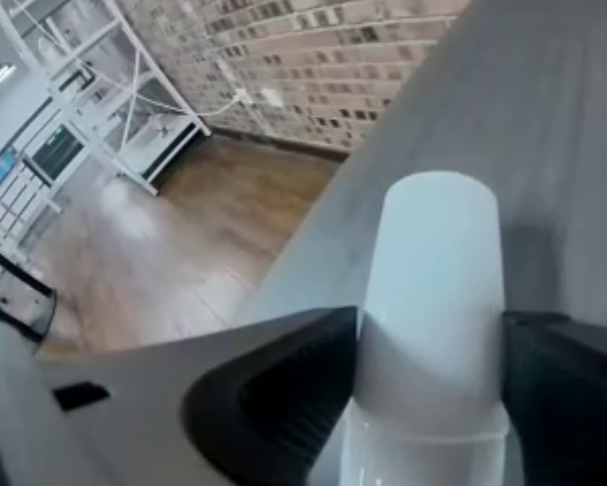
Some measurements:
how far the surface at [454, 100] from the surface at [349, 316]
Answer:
20.1 centimetres
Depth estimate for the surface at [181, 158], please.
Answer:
227.3 centimetres
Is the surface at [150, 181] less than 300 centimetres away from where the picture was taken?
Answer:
Yes
